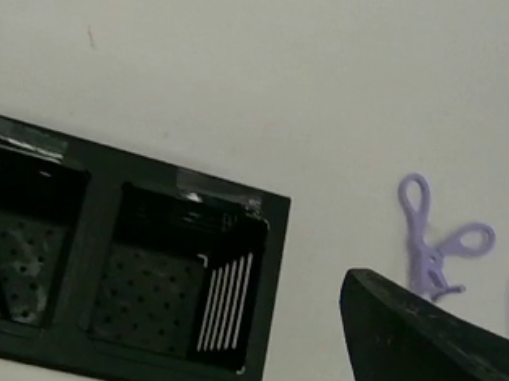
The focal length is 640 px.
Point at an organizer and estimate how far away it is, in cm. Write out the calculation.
Pixel: (96, 156)
Edges: (47, 367), (114, 150)
Size in pixels = √((114 - 47)² + (367 - 150)²) = 227 px
Actual size ≈ 10.4 cm
Distance from the camera = focal length × actual size / size in pixels = 640 × 10.4 / 227 = 29.3 cm
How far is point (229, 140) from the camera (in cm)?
46.2
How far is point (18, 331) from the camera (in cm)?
27.3
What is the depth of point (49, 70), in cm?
44.2
